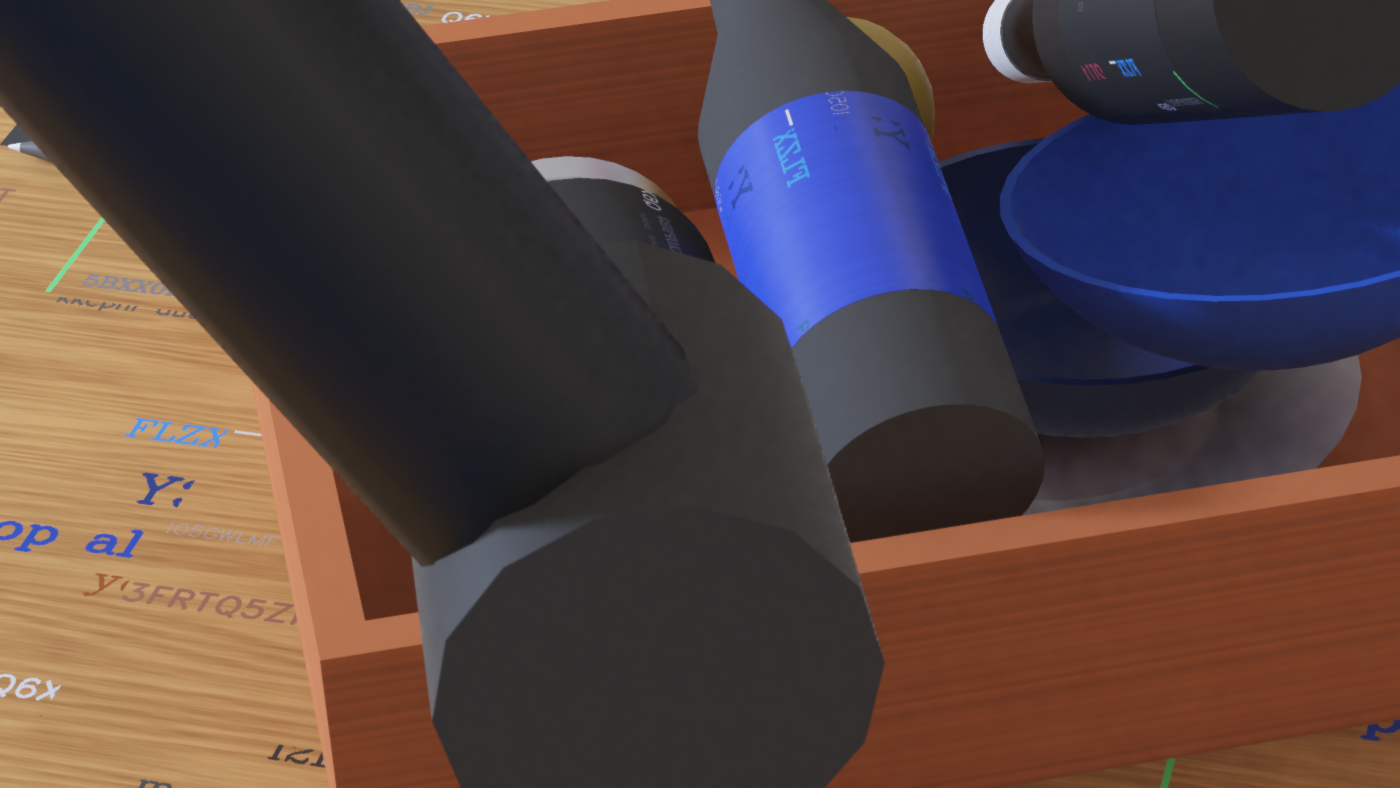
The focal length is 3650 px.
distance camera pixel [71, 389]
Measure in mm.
Close to 1087 mm.
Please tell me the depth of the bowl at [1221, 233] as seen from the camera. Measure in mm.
Around 1039 mm.
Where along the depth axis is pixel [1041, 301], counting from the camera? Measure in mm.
About 1084 mm.
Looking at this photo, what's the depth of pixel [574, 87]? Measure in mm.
I'd say 1116 mm.
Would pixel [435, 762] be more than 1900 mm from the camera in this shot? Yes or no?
No
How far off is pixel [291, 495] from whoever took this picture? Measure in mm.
Close to 909 mm.
